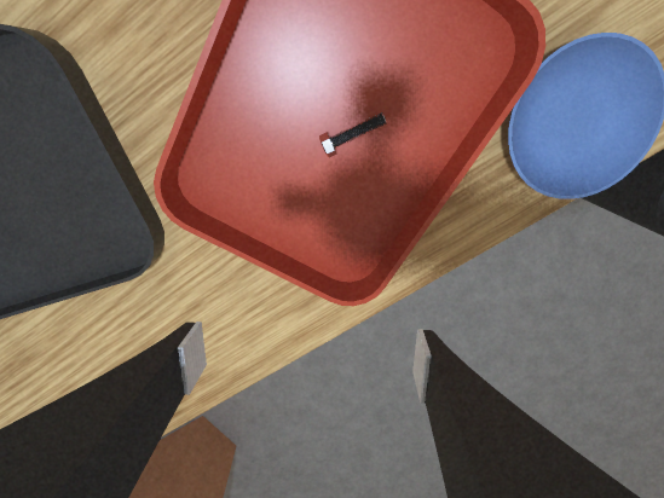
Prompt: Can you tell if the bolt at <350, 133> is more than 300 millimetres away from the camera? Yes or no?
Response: yes

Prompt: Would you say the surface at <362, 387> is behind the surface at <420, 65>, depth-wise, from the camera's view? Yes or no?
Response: yes

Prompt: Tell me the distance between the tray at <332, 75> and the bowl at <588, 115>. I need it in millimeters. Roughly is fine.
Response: ~239 millimetres

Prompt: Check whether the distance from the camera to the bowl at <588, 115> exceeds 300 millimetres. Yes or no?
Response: yes

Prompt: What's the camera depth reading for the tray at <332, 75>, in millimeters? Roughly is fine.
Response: ~362 millimetres

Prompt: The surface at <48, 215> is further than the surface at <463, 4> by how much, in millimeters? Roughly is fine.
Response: ~67 millimetres

